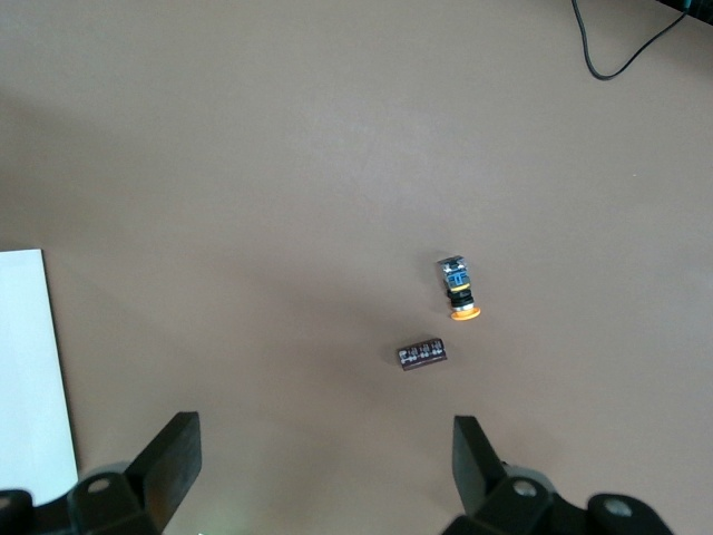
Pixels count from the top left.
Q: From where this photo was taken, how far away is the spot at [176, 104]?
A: 567mm
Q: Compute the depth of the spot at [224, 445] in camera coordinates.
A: 629mm
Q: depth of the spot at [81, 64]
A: 565mm
